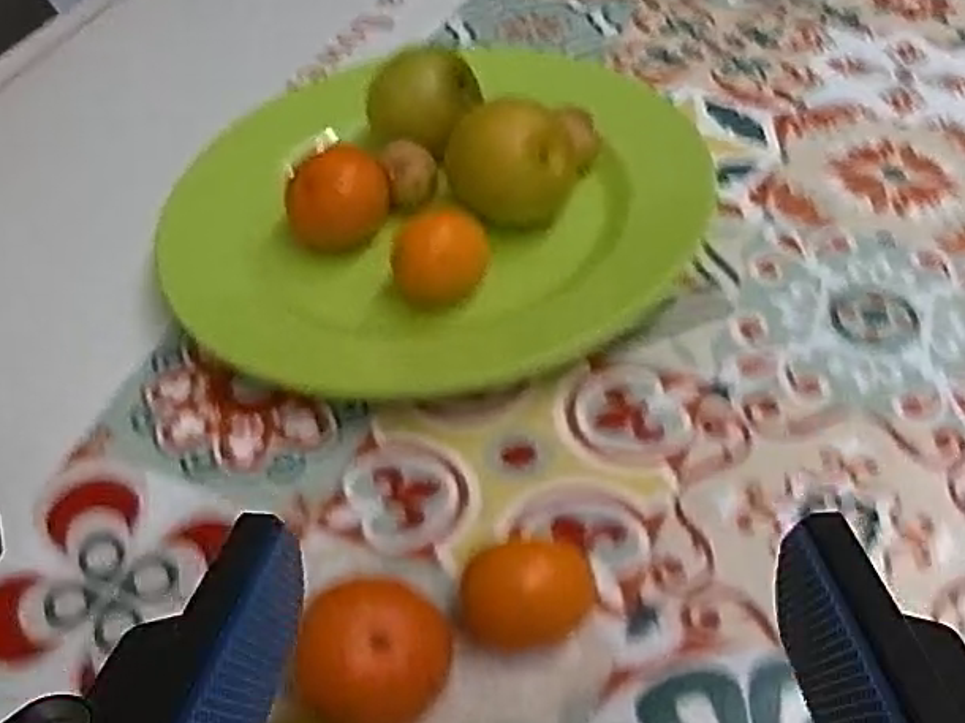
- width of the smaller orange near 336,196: 4.0 cm.
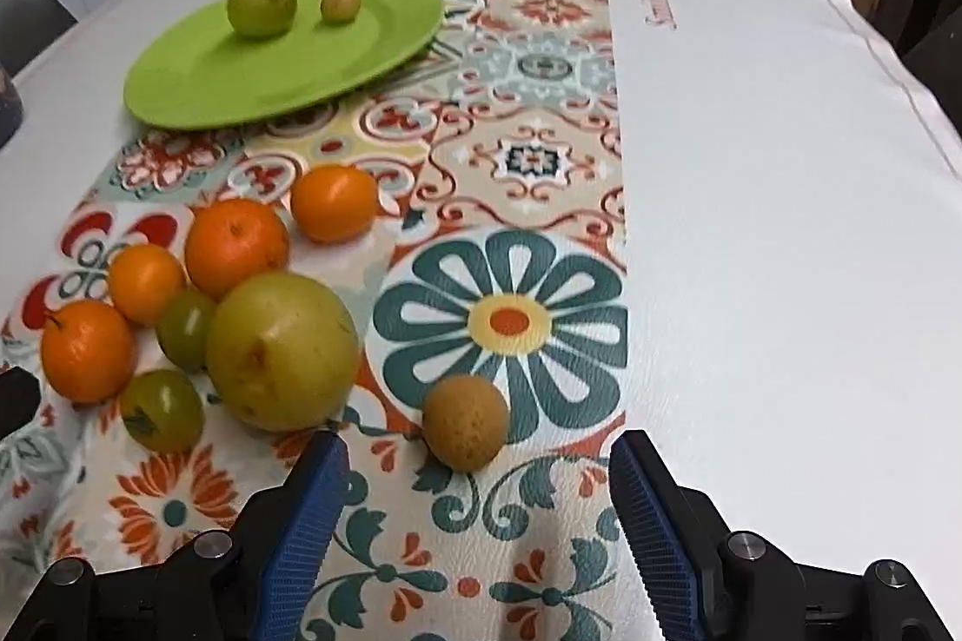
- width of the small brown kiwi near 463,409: 2.5 cm.
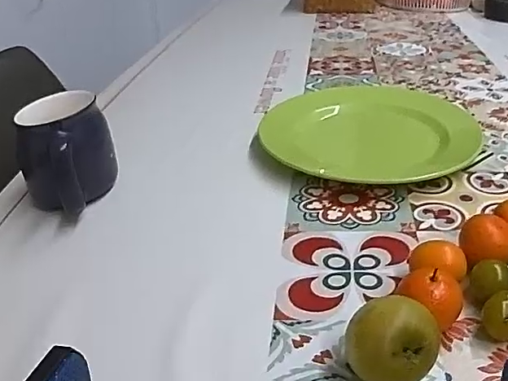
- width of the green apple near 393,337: 4.8 cm.
